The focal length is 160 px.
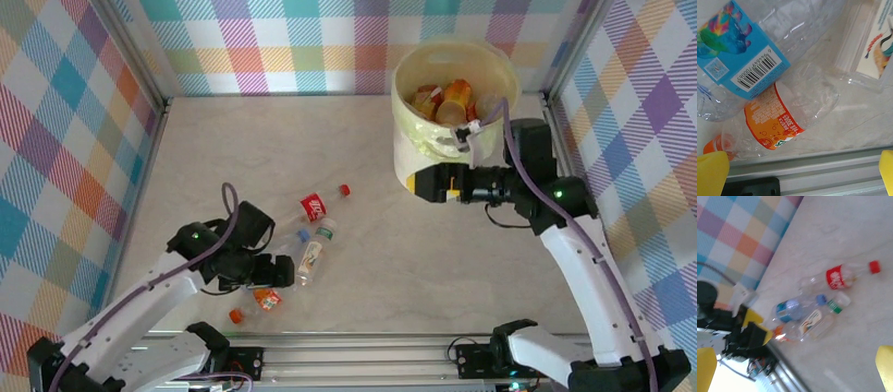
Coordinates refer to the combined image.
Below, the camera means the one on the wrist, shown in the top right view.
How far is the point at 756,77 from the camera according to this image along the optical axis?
122mm

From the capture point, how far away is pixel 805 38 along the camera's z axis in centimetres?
14.2

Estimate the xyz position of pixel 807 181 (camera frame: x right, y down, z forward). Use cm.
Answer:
(1.9, 12.4, 23.7)

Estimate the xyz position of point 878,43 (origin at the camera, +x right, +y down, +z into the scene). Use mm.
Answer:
(71, -46, 132)

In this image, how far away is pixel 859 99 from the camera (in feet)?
0.69

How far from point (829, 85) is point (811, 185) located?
0.17m

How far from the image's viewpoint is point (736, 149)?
0.16m

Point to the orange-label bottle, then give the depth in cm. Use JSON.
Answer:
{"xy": [776, 118], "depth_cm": 14.2}

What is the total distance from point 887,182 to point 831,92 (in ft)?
0.27

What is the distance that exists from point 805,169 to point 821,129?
66 mm

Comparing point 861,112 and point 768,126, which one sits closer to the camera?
point 768,126

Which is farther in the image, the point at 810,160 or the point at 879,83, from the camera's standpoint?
the point at 810,160

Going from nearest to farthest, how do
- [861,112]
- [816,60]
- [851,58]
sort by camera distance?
[851,58], [816,60], [861,112]

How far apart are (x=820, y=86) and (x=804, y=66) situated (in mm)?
23

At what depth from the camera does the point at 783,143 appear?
0.16 m

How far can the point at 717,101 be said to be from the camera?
4.80 inches

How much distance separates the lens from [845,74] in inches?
5.72

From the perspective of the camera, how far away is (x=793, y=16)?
130 mm
